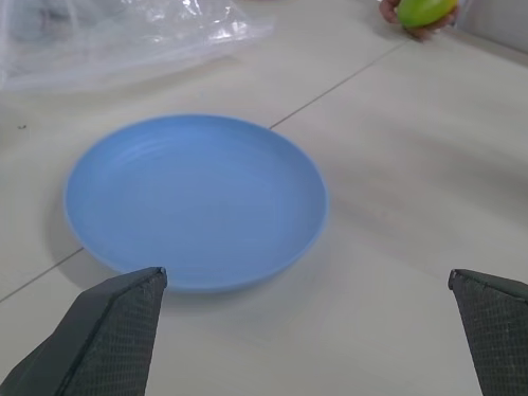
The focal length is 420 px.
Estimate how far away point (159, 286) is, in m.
0.10
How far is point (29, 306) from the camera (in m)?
0.25
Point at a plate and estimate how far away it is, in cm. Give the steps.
Pixel: (195, 199)
Opposite edges: (65, 202), (328, 202)
Size in pixels = 328 - 65 = 263 px
Physical size ≈ 18.4 cm
Distance = focal length * physical size / size in pixels = 420 * 18.4 / 263 = 29.4 cm
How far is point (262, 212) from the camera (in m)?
0.32
